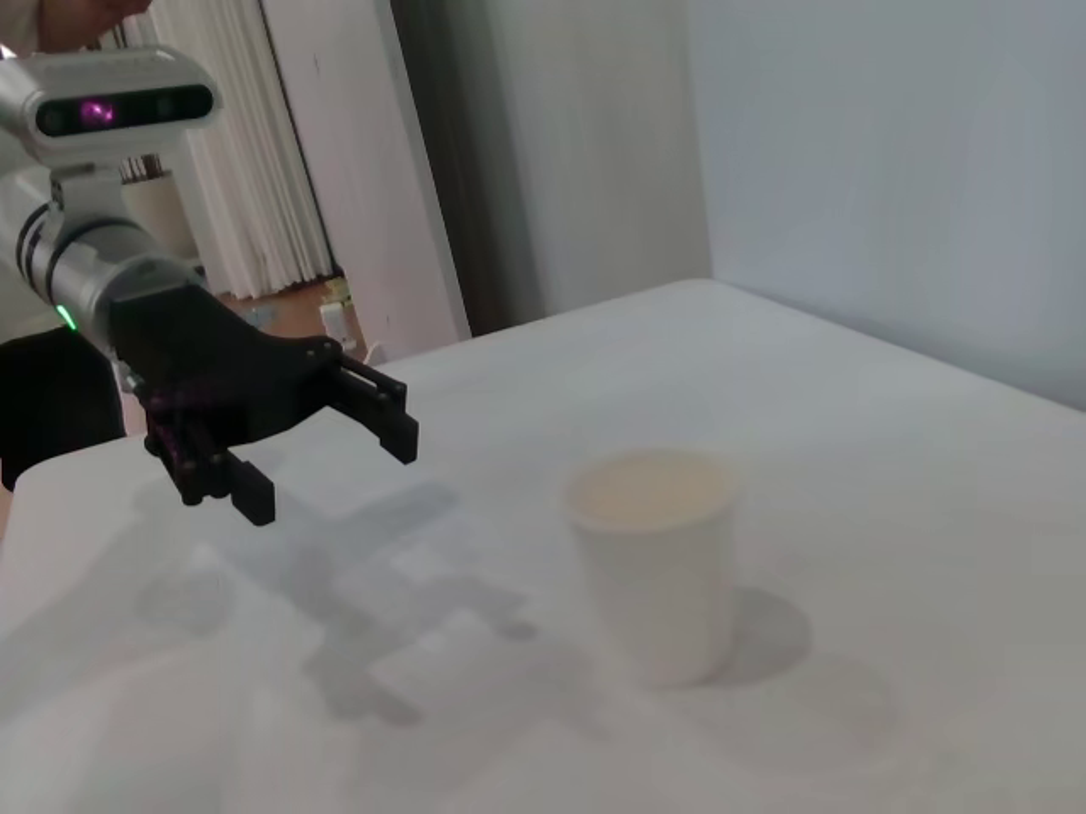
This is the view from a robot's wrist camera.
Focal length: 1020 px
(1) What's the depth of the cup at (654, 562) in this frame?
A) 39.3 centimeters B) 65.5 centimeters
Solution: A) 39.3 centimeters
(2) Is the width of the cup at (654, 562) above 8.2 centimeters?
A) No B) Yes
Solution: A) No
(3) The cup at (654, 562), length end to end?
A) 5.7 centimeters B) 9.8 centimeters C) 3.3 centimeters
Solution: B) 9.8 centimeters
